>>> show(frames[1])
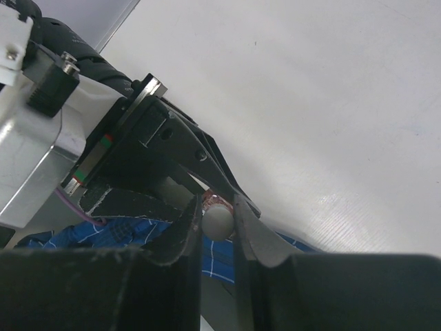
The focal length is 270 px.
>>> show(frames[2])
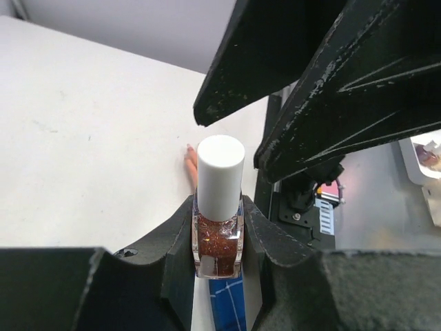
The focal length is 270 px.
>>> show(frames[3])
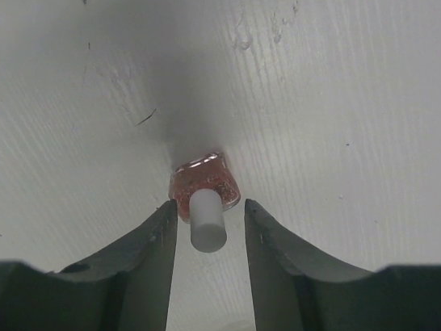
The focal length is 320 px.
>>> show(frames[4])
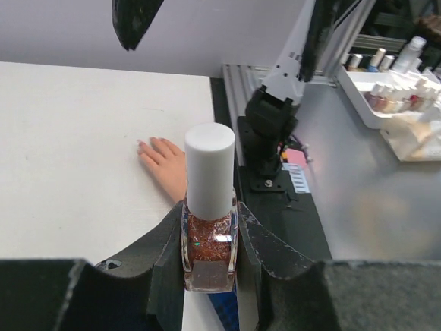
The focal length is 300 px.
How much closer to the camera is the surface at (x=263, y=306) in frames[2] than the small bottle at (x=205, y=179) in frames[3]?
10.3 cm.
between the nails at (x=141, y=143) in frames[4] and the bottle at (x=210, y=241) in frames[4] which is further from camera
The nails.
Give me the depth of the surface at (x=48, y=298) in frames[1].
Approx. 3.1 cm.
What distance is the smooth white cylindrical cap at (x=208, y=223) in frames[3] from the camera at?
Approx. 13.6 cm.
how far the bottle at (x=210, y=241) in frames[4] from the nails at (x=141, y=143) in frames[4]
Approx. 47.5 cm.
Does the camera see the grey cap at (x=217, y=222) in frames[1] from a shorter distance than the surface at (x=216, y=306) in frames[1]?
Yes.
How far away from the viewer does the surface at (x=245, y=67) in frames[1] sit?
Approx. 51.0 cm.
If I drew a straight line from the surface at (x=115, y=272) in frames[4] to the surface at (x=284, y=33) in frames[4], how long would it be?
Approx. 79.0 cm.
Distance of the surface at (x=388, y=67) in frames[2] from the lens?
Approx. 8.7 cm.
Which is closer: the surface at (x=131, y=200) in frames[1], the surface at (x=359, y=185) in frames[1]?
The surface at (x=131, y=200) in frames[1].
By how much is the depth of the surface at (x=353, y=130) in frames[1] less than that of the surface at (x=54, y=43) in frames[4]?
26.2 cm.
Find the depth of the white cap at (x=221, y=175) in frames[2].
Approx. 8.8 cm.
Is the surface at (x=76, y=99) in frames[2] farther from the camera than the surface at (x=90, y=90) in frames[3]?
Yes.
